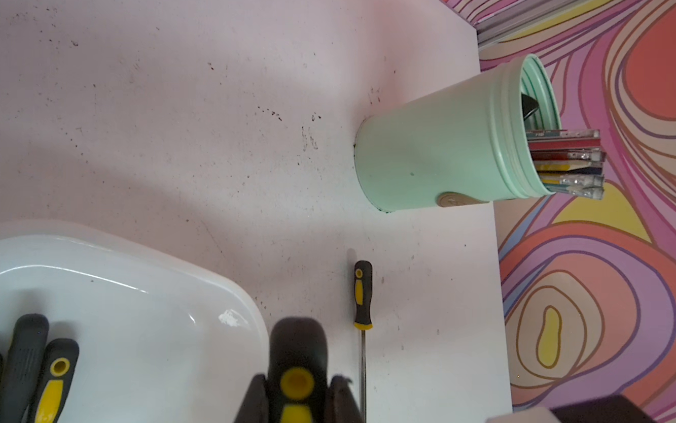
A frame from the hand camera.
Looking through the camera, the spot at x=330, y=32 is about 0.360 meters away.
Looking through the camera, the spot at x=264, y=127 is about 0.287 meters away.
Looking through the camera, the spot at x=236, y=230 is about 0.257 meters away.
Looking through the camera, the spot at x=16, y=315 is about 0.158 meters away.
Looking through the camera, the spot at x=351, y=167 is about 0.363 meters away.
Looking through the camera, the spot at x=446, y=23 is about 0.559 meters away.
